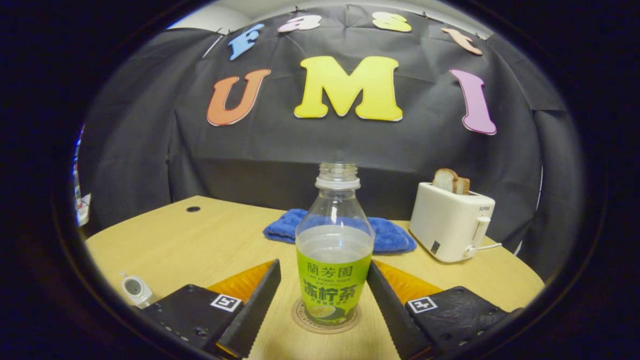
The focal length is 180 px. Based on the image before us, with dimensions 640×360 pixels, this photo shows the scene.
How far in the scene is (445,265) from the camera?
0.243m

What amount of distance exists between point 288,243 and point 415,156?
445 millimetres

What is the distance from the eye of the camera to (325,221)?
120mm

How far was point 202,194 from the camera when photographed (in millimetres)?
687

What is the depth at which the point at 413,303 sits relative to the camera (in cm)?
5.8

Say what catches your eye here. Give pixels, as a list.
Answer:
- uncapped water bottle [334,259]

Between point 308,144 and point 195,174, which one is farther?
point 195,174

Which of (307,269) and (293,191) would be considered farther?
(293,191)

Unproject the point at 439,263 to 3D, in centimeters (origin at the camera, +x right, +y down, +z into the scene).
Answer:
(25.1, 19.7, 25.5)

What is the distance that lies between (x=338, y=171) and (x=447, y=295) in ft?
0.407

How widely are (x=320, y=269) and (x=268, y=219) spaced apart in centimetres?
41.7

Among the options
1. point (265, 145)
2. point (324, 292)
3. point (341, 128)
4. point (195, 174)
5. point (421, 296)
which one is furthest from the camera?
point (195, 174)

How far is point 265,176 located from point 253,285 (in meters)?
0.522

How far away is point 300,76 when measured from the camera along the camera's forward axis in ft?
1.772

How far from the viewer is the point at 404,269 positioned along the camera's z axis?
0.838 feet

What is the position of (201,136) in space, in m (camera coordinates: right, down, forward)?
(-0.575, -0.249, 0.664)

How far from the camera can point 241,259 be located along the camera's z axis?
0.884ft

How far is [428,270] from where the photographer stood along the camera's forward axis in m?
0.238
